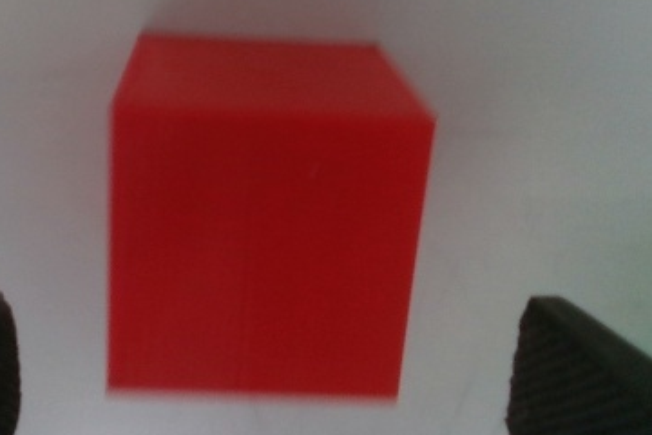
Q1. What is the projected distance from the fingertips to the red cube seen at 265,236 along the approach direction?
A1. 20 mm.

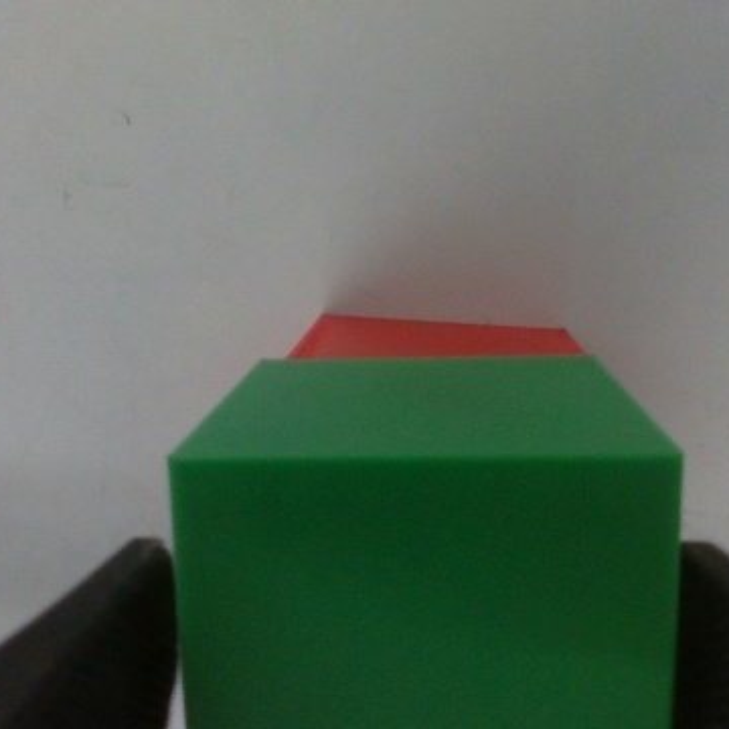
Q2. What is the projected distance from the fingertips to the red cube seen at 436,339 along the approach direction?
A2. 69 mm.

